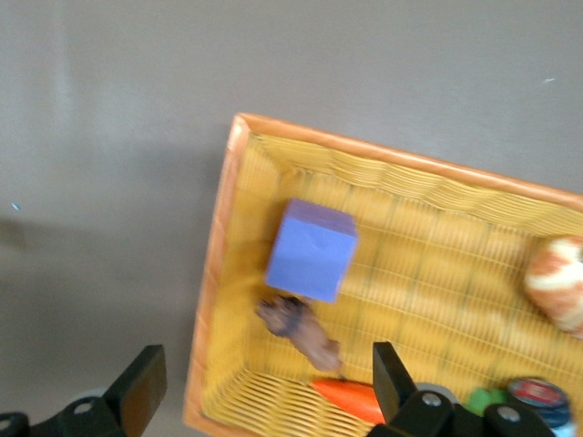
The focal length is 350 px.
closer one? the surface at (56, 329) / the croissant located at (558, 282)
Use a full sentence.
Looking at the surface at (56, 329) and the croissant located at (558, 282), what sits nearer the lens is the croissant located at (558, 282).
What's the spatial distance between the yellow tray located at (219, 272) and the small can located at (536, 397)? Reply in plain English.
Straight-line distance, the yellow tray located at (219, 272) to the small can located at (536, 397): 30.2 centimeters.
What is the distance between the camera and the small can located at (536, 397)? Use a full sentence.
The small can located at (536, 397) is at a depth of 31.2 centimeters.
